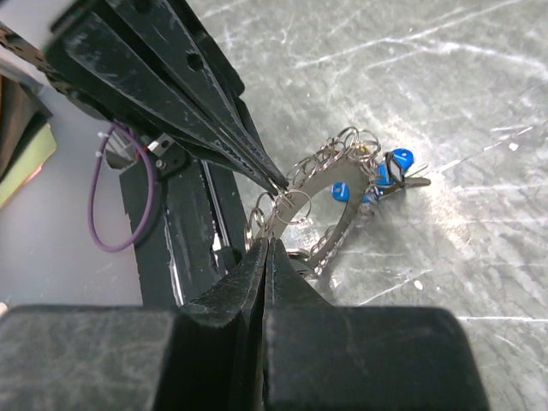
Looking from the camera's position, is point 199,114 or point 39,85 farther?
point 39,85

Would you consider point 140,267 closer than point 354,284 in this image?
No

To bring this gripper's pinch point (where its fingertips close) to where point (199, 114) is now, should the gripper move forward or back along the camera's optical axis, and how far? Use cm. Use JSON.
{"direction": "forward", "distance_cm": 2.7}

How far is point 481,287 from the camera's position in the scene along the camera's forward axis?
0.867 feet

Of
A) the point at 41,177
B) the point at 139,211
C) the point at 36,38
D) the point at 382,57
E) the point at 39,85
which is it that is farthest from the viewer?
the point at 39,85

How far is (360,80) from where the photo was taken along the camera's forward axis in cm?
36.2

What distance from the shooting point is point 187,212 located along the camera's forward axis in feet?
1.332

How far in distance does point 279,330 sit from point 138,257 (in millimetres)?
425

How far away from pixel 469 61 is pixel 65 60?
33.4 centimetres

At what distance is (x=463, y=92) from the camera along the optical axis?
0.313 meters

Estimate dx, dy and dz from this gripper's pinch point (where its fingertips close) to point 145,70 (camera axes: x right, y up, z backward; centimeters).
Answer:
(-6.0, 8.3, -1.3)

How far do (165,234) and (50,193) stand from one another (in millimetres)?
268

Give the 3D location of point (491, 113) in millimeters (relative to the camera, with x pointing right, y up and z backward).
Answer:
(189, 81, -298)

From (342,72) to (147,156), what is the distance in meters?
0.270

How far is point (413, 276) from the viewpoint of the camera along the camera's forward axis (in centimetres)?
28.7

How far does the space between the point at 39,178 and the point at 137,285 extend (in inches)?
12.19

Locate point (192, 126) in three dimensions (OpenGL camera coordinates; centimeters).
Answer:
(-4.6, 4.1, -17.6)

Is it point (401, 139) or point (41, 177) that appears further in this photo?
point (41, 177)

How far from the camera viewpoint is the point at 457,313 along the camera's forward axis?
0.266 meters

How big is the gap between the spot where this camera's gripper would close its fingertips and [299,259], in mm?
161

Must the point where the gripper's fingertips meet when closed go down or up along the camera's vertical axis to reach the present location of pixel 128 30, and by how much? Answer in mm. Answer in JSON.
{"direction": "up", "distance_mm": 100}

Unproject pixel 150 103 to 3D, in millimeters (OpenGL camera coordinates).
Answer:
(-65, 51, -168)

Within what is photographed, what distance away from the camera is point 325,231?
328 mm

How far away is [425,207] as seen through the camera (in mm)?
299

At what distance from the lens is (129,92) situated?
0.163m

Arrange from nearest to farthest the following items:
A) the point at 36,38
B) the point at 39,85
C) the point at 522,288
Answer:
the point at 36,38
the point at 522,288
the point at 39,85

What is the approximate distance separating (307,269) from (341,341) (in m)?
0.273
